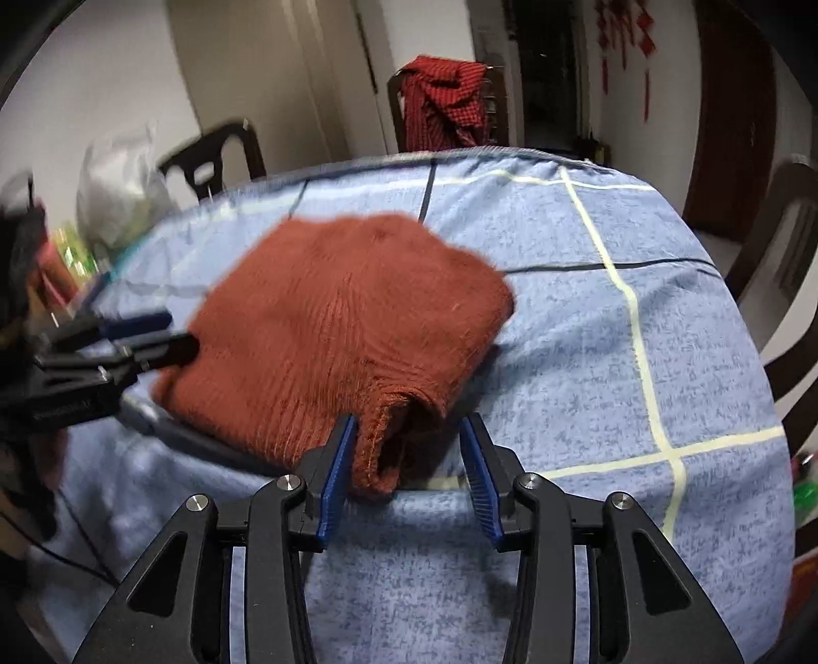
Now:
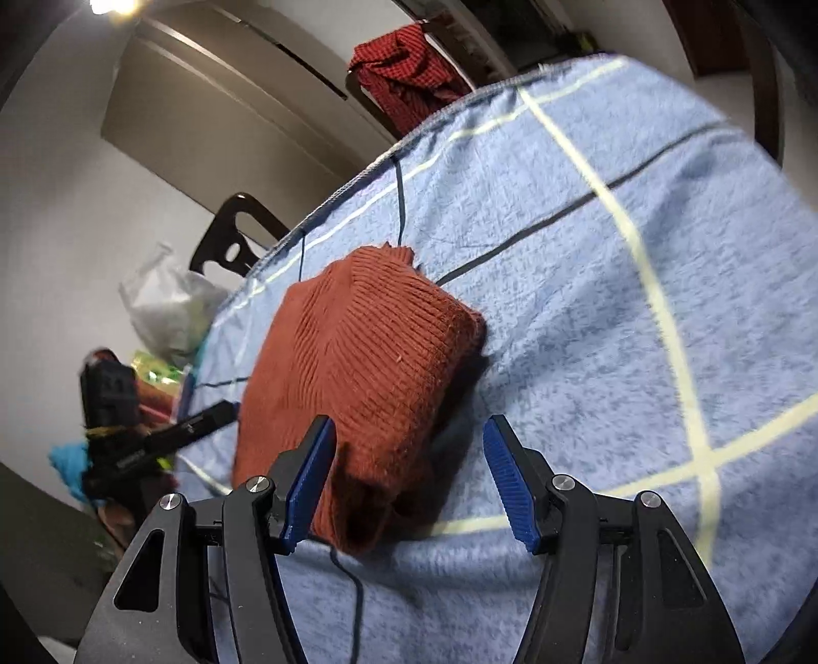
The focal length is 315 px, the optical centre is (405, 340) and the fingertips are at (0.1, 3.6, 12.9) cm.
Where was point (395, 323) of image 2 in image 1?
[446, 279]
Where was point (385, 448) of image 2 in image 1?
[444, 377]
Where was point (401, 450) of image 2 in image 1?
[455, 384]
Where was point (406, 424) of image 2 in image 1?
[463, 362]
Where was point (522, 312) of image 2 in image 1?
[535, 321]
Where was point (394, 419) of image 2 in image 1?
[453, 354]
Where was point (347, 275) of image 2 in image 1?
[375, 229]
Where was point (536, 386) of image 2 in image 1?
[545, 376]
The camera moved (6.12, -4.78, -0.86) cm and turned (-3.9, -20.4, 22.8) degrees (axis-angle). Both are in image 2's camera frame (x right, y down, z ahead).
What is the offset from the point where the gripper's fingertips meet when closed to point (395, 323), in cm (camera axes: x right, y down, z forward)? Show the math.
In image 1: (446, 279)
Lens distortion: small
With the camera's turn undone = (446, 279) rotated by (3.9, 20.4, -22.8) degrees = (533, 213)
Disparity in x = 533 - 395 = 138 px
Pixels from centre = 533 - 405 = 128 px
Depth = (focal length * move right - pixels from centre * move ahead) / disparity = (315 * 6.12 - 128 * (-0.86)) / 138 = (1927.8 - (-110.08)) / 138 = 2037.88 / 138 = 14.8 cm
Right of the camera = (x - centre x) * depth / focal length = (395 - 405) * 14.8 / 315 = -0.5 cm
Down from the camera = (y - centre y) * depth / focal length = (323 - 340) * 14.8 / 315 = -0.8 cm
From the fingertips = (right, down, depth) - fingertips = (-0.5, -0.8, 14.8) - (0.1, 3.6, 12.9) = (-0.6, -4.4, 1.9) cm
Between the fingers? no
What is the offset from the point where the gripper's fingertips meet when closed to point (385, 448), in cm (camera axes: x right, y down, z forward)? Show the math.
In image 1: (444, 377)
Lens distortion: small
With the camera's turn undone = (444, 377) rotated by (3.9, 20.4, -22.8) degrees = (574, 315)
Disparity in x = 574 - 385 = 189 px
Pixels from centre = 574 - 405 = 169 px
Depth = (focal length * move right - pixels from centre * move ahead) / disparity = (315 * 6.12 - 169 * (-0.86)) / 189 = (1927.8 - (-145.34)) / 189 = 2073.14 / 189 = 11.0 cm
Right of the camera = (x - centre x) * depth / focal length = (385 - 405) * 11.0 / 315 = -0.7 cm
Down from the camera = (y - centre y) * depth / focal length = (448 - 340) * 11.0 / 315 = 3.8 cm
From the fingertips = (right, down, depth) - fingertips = (-0.7, 3.8, 11.0) - (0.1, 3.6, 12.9) = (-0.8, 0.2, -1.9) cm
Between the fingers? yes
